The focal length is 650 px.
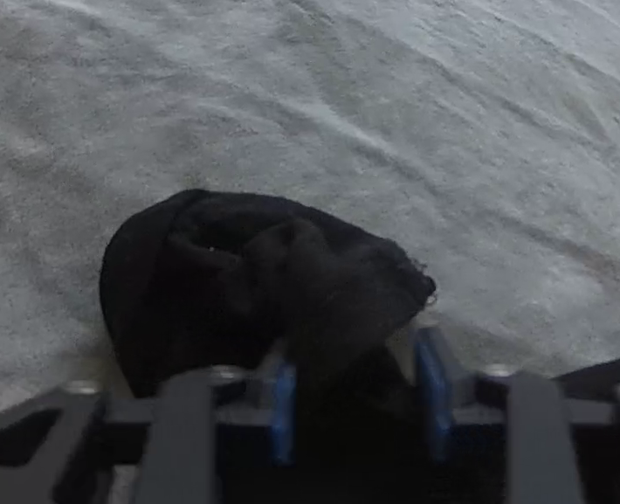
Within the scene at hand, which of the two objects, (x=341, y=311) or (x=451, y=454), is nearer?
(x=451, y=454)

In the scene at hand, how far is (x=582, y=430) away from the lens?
0.086 metres

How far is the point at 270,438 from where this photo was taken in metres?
0.093

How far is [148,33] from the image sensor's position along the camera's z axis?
0.710 ft

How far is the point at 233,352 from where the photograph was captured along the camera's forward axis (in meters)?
0.153

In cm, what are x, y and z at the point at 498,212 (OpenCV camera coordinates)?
(6.9, -1.4, 23.5)

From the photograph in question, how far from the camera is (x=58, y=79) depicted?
195 millimetres

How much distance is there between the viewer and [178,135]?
7.95 inches

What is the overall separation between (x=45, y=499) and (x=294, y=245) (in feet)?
0.325

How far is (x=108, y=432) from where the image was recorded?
0.298ft

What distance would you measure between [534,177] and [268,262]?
0.463ft

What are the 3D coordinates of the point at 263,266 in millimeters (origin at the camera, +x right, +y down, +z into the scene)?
(-11, 4, 155)

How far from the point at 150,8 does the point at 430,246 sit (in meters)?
0.131

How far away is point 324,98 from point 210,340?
11.1 cm

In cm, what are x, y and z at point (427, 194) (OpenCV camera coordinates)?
(4.1, -2.0, 22.6)

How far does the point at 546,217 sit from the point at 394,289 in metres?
0.122

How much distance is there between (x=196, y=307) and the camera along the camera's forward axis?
0.156 m

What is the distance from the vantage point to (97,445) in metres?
0.087

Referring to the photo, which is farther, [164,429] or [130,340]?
[130,340]

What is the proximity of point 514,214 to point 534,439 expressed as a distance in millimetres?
170

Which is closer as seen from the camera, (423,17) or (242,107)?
(242,107)

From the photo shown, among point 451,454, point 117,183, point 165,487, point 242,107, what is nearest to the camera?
point 165,487

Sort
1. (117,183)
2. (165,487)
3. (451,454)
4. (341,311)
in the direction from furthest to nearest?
1. (117,183)
2. (341,311)
3. (451,454)
4. (165,487)
